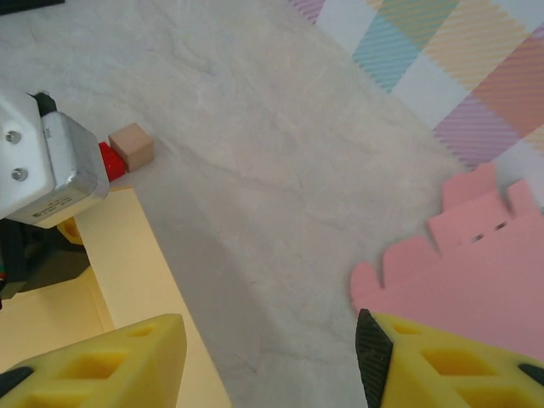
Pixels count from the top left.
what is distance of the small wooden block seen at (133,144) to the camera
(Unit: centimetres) Estimated at 31.5 cm.
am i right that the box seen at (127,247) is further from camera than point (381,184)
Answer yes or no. No.
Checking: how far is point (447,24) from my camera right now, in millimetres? It's roughly 423 mm from the lens.
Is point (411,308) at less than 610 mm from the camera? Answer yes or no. Yes.
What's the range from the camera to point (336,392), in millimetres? About 287 mm from the camera.
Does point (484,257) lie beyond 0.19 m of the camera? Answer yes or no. Yes.
